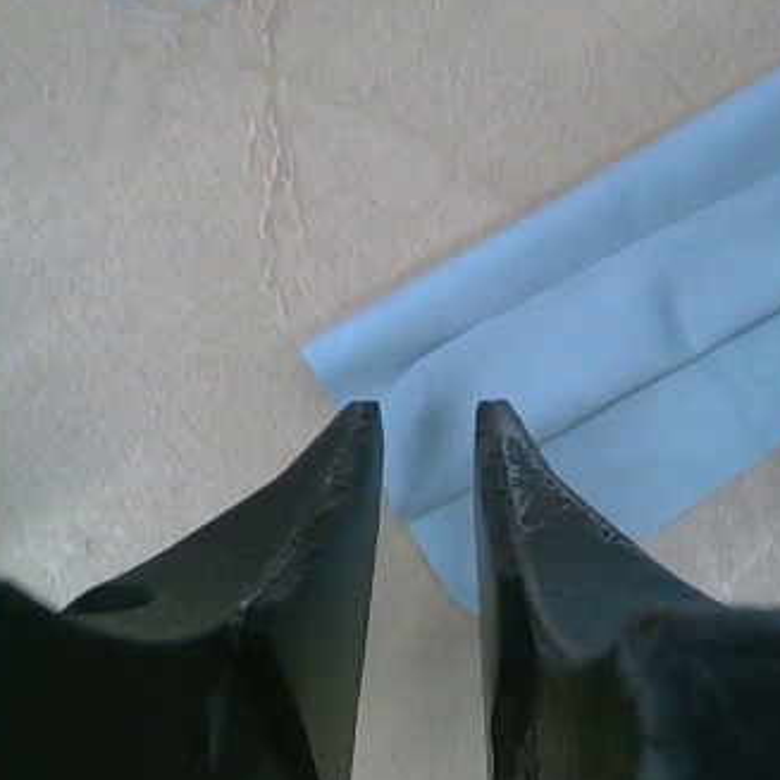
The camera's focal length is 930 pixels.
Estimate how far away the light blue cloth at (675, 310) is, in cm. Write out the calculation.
True size ≈ 6.4 cm
Edges: (597, 177), (762, 459)
Size in the image = √((762 − 597)² + (459 − 177)²) = 327 px
Distance from the camera = focal length × true size / size in the image = 930 × 6.4 / 327 = 18.2 cm
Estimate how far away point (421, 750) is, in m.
0.173
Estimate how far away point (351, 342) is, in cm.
17.6
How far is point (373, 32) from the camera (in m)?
0.183
